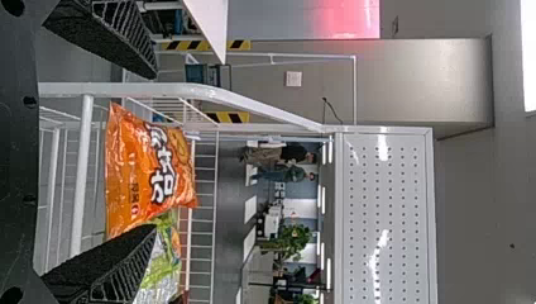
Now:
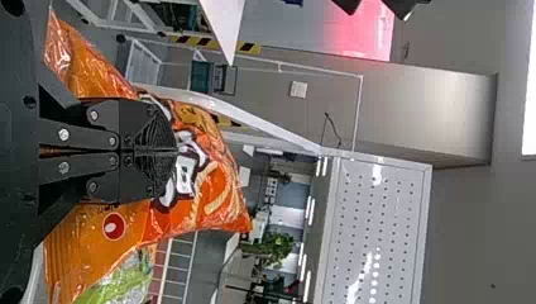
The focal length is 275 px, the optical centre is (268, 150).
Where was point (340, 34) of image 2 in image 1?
[328, 18]
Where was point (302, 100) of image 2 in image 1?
[299, 89]
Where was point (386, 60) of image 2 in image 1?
[376, 37]
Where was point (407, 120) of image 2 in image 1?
[406, 94]
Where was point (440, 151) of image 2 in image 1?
[442, 120]
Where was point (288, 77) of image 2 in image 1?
[282, 68]
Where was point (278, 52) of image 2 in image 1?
[269, 45]
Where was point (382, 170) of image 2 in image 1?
[384, 139]
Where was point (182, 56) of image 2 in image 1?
[175, 62]
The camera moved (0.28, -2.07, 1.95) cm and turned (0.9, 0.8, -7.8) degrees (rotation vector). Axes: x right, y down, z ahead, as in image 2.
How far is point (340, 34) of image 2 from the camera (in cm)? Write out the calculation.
In image 1: (328, 18)
Lens distortion: small
Without the rotation = (328, 18) rotated by (-0.9, -0.8, 7.8) degrees = (340, 33)
Parallax in y = 33 - 34 = -1 px, too small to triangulate
Estimated depth ≈ 233.9 cm
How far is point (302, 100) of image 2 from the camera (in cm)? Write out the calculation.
In image 1: (299, 89)
Lens distortion: small
Without the rotation = (299, 89) rotated by (-0.9, -0.8, 7.8) degrees = (303, 98)
Parallax in y = 98 - 100 = -2 px, too small to triangulate
Estimated depth ≈ 223.7 cm
